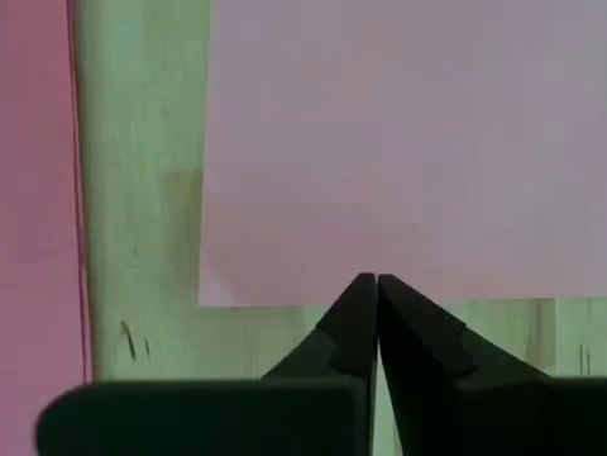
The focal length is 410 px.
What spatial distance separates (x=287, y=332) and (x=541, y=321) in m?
0.13

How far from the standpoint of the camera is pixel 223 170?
162 mm

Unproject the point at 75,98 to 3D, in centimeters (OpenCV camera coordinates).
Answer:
(-8.0, -4.5, 15.1)

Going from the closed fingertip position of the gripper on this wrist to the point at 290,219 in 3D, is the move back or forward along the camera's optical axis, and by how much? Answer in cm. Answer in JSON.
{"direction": "forward", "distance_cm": 6.0}

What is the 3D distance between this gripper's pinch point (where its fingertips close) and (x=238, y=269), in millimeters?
74

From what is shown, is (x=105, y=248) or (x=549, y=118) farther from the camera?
(x=549, y=118)

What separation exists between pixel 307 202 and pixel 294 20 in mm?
71

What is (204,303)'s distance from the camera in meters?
0.17

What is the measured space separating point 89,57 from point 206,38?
41 millimetres

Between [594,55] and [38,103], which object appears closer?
[38,103]

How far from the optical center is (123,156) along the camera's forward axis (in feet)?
0.51

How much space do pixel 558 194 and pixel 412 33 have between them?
4.06 inches

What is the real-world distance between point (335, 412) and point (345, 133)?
0.475 ft

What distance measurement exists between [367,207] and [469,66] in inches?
3.06

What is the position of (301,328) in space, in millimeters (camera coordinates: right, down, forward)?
(0, 42, 173)

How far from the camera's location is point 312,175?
0.17m

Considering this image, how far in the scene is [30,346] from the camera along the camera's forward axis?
0.510ft

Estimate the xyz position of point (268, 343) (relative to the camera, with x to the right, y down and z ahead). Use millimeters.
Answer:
(-14, 48, 171)

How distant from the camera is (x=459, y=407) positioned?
50 millimetres

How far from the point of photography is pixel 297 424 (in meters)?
0.04

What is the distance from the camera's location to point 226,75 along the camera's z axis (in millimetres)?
159

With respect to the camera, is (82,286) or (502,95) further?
(502,95)

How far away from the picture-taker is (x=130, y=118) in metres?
0.15

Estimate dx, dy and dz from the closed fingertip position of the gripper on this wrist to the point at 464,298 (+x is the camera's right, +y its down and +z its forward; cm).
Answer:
(5.5, 1.4, 7.7)

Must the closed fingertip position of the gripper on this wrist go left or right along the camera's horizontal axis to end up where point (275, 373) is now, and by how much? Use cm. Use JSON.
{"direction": "left", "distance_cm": 2.4}
